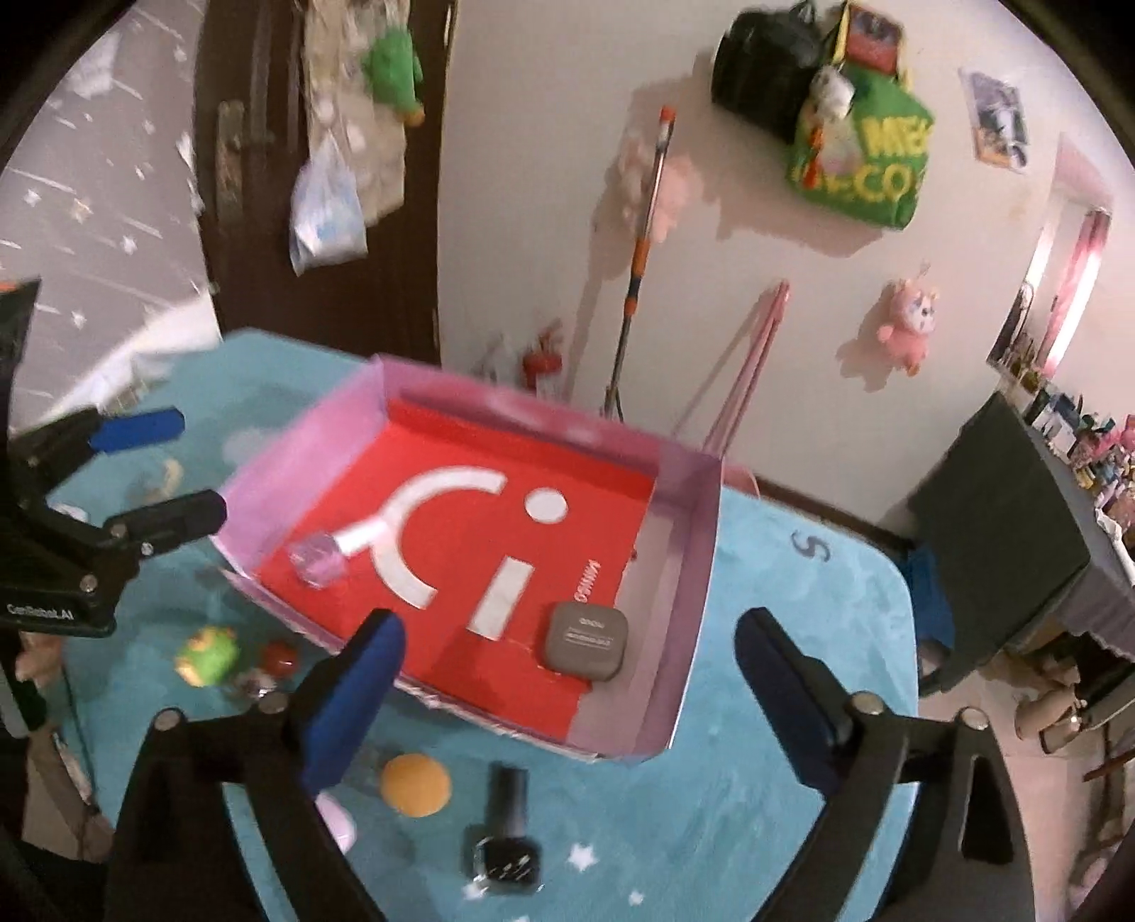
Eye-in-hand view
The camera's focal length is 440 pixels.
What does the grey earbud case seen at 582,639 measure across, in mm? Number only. 50
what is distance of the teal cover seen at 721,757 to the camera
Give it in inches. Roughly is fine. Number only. 9
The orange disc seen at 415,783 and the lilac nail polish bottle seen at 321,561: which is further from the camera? lilac nail polish bottle
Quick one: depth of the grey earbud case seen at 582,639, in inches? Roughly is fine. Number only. 10
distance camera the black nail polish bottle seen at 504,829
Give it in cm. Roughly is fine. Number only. 17
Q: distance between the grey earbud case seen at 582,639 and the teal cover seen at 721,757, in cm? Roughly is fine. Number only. 12
